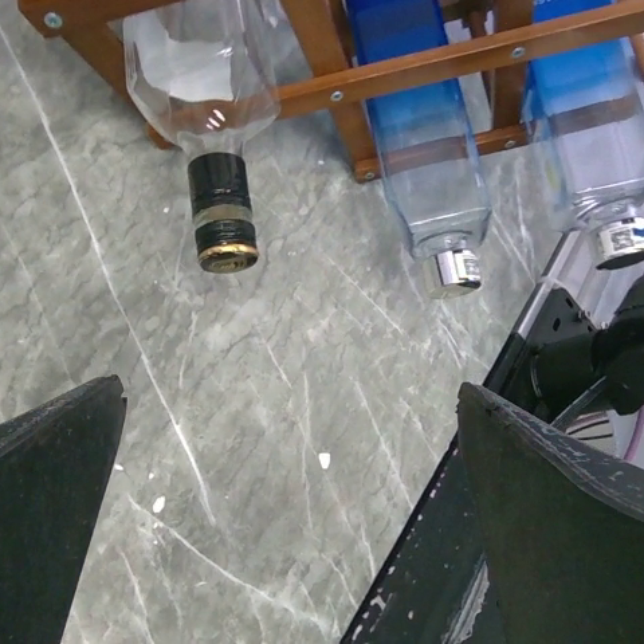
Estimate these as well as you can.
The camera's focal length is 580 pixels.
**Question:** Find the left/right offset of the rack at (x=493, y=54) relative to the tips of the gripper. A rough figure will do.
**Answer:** Right 0.11 meters.

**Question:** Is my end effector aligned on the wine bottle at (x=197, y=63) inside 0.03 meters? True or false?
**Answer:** False.

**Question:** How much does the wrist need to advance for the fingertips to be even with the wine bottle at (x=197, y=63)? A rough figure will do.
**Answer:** Approx. 0.19 meters.

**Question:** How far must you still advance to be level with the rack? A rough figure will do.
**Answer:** Approx. 0.24 meters.

